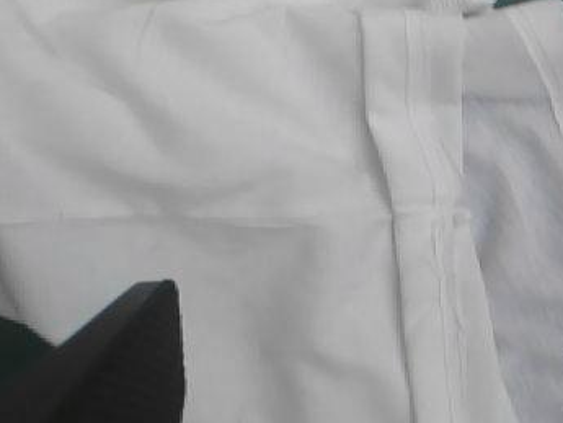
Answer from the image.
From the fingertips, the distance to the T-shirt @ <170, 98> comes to nineteen centimetres.
